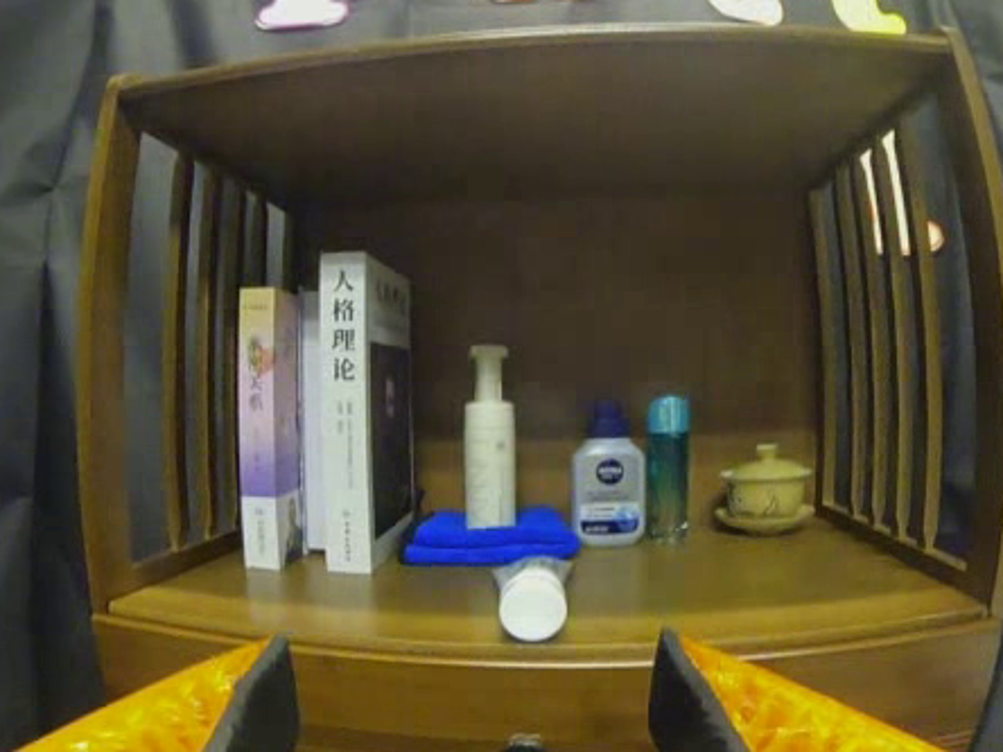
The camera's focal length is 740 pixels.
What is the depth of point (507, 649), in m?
0.364
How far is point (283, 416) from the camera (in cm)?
53.1
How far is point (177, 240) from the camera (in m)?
0.506
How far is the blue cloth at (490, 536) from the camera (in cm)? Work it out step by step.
Actual span ≈ 12.8 cm
Opposite edges: (406, 541), (573, 533)
Span in the image = √((573 - 406)² + (541 - 533)²) = 167 px
Distance from the camera = focal length · actual span / span in the image = 740 · 12.8 / 167 = 56.7 cm
